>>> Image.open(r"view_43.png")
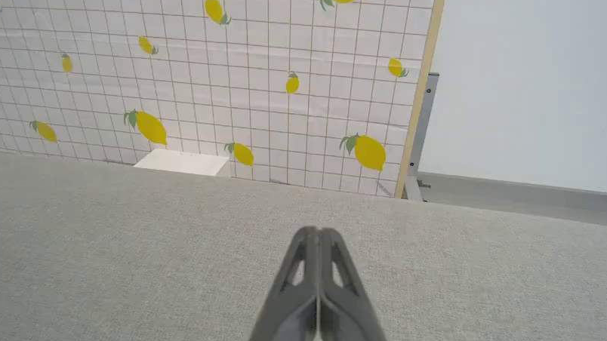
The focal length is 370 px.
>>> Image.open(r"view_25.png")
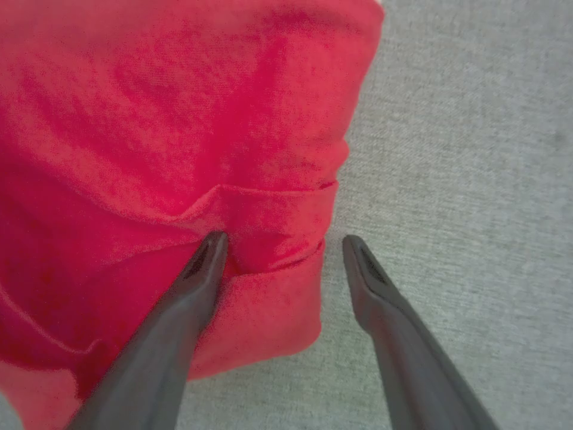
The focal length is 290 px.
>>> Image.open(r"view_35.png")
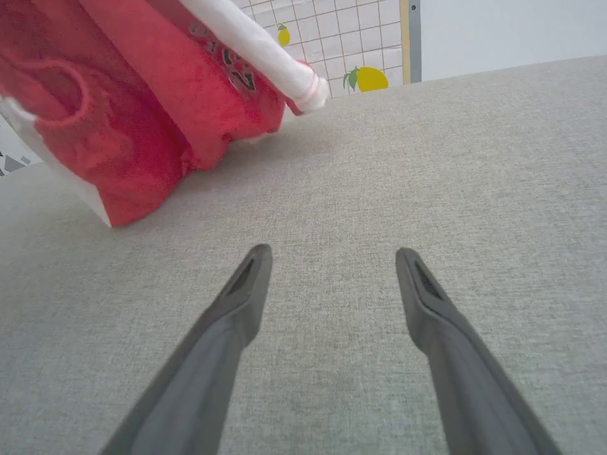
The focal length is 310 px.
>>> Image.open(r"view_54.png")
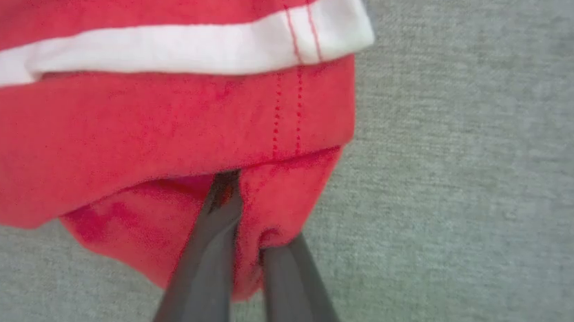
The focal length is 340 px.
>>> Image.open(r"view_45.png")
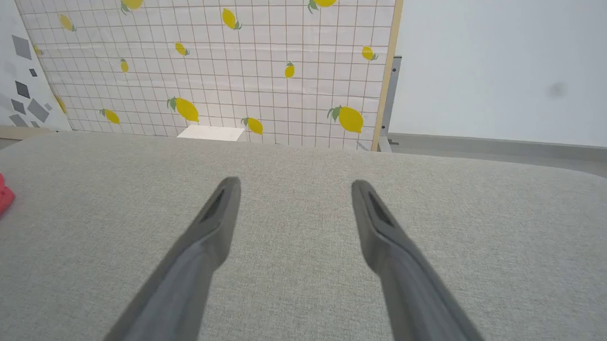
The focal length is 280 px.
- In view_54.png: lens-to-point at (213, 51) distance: 92 mm
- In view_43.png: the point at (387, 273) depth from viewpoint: 314 mm
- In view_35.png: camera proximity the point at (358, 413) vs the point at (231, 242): the point at (358, 413)
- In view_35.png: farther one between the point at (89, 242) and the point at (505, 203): the point at (89, 242)
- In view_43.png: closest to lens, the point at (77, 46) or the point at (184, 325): the point at (184, 325)
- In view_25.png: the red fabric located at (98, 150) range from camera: 106 mm
